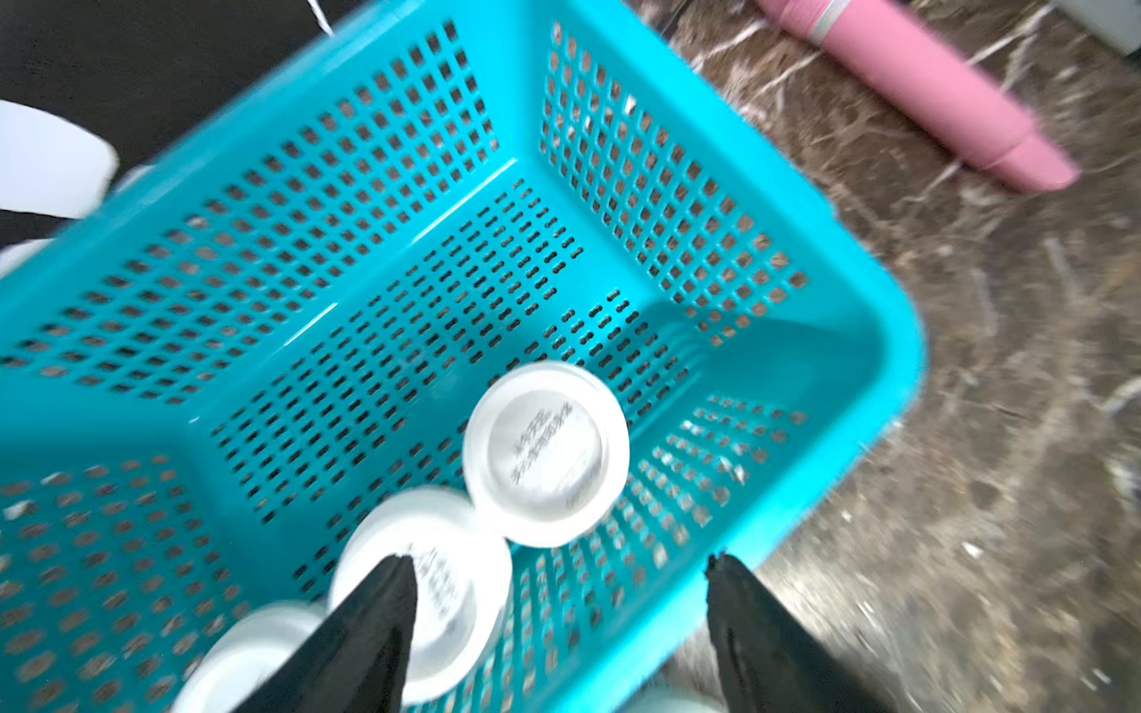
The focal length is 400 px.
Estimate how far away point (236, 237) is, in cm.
19.9
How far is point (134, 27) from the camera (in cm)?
22.7
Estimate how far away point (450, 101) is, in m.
0.223
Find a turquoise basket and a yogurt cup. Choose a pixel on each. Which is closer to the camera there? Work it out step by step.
Turquoise basket: at (485, 191), depth ≈ 27.6 cm
Yogurt cup: at (548, 437), depth ≈ 17.8 cm
Compare the depths: 17.8 < 27.6
Closer to the camera: yogurt cup
